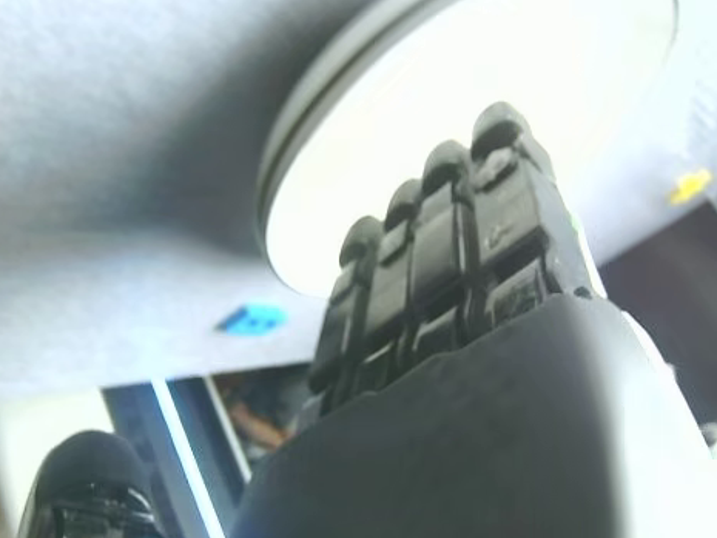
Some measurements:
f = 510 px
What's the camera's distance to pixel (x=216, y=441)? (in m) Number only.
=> 0.648
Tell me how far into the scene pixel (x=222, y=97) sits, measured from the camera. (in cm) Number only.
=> 17.2
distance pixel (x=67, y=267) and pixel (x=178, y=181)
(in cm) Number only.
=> 6.0
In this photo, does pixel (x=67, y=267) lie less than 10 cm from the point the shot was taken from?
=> no
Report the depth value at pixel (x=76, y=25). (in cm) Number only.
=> 13.0
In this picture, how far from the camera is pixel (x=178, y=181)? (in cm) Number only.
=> 19.5
